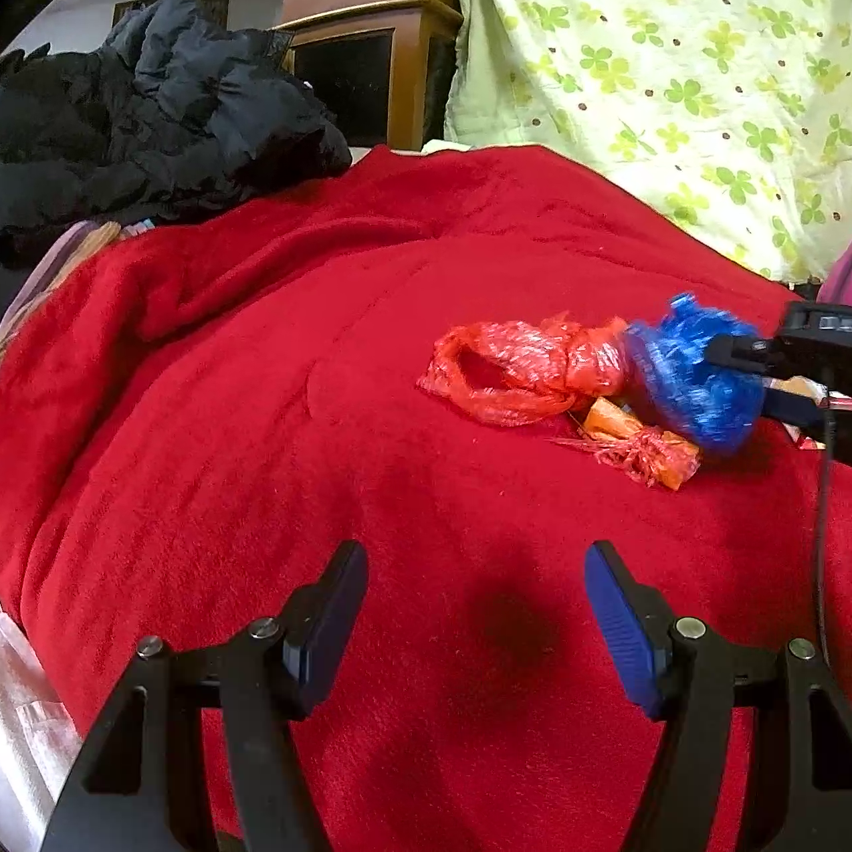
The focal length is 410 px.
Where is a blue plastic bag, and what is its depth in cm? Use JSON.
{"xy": [709, 403], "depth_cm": 19.2}
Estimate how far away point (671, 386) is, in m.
0.203
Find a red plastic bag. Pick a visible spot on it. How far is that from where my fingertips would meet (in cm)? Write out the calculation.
Where the fingertips would meet: pixel (473, 549), depth ≈ 13.1 cm
Red plastic bag: pixel (554, 364), depth ≈ 21.0 cm
Ahead = object depth - fingertip depth = 21.0 - 13.1 = 7.9 cm
Right of the fingertips ≈ 4.2 cm
Down from the fingertips ≈ -7.5 cm
Distance = √(ahead² + right² + down²) = √(7.9² + 4.2² + (-7.5)²) = 11.7 cm
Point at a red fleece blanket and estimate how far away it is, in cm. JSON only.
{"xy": [212, 409], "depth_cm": 21.5}
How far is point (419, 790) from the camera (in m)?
0.109
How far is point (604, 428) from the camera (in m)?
0.216
